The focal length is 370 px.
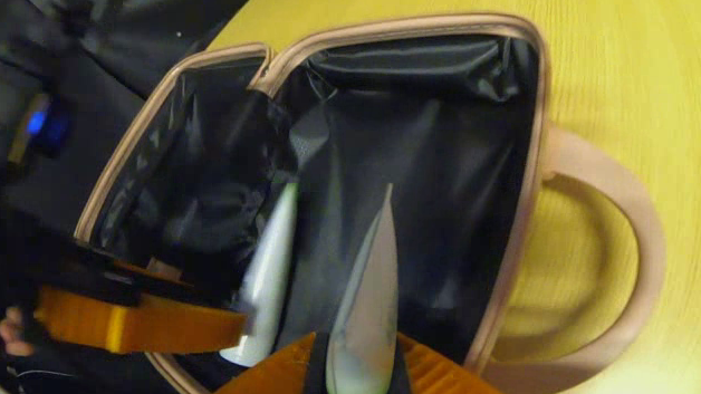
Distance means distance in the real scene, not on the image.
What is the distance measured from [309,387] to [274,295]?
0.485 ft

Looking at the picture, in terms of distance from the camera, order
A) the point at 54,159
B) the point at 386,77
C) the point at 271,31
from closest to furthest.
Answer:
the point at 386,77 < the point at 271,31 < the point at 54,159

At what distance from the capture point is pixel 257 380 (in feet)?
0.342

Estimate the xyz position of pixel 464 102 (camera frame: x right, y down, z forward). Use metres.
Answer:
(0.088, -0.082, 0.254)

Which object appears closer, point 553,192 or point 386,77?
point 553,192

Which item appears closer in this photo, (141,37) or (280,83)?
(280,83)

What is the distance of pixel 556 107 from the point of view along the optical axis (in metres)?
0.259

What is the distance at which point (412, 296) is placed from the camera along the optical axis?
225 millimetres

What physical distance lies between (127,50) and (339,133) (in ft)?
2.429

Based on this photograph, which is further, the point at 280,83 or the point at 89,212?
the point at 89,212

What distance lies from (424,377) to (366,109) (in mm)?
246

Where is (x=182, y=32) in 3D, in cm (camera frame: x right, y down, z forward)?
(-41.4, -45.4, 71.8)

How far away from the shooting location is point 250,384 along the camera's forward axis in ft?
0.328

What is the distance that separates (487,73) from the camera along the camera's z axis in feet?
0.761

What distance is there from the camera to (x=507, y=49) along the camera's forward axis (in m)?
0.214

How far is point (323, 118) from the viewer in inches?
12.25

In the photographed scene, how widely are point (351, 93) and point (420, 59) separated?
0.081 metres

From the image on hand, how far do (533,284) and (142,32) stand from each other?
0.939 m

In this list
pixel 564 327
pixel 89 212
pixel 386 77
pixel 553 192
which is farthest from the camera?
pixel 89 212

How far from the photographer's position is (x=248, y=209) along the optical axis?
11.47 inches

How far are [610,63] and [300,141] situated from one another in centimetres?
30.5

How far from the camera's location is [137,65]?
68.9 centimetres

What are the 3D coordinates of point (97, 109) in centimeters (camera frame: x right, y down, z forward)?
(-54.5, -20.7, 60.3)
